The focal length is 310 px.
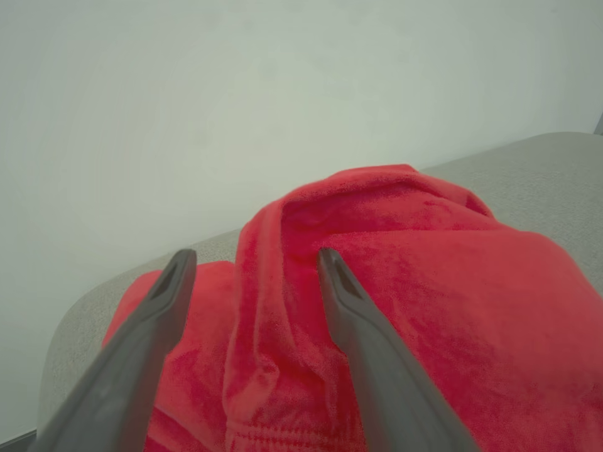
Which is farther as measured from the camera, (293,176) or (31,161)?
(293,176)

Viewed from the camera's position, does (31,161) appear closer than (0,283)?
Yes

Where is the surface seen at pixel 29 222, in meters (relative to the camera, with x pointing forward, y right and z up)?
(0.299, -0.294, 0.005)

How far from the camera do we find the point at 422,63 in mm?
448

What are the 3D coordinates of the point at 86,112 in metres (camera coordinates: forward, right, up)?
(0.283, -0.209, 0.112)

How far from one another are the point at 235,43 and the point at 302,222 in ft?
0.90

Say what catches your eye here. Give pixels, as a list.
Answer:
- plush red folds [400,302]

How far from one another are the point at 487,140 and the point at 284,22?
1.505ft

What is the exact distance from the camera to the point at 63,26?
24.7 cm

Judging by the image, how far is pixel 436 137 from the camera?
53.7cm

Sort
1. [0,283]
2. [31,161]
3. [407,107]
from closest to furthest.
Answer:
1. [31,161]
2. [0,283]
3. [407,107]

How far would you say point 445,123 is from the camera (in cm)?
53.1

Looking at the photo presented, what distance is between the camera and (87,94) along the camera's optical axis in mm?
278

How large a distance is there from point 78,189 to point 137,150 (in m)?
0.08

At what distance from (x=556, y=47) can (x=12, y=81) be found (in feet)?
2.58

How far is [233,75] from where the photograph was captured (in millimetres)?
338

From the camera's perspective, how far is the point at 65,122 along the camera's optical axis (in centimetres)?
27.8

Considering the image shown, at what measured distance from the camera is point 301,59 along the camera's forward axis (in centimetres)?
36.6
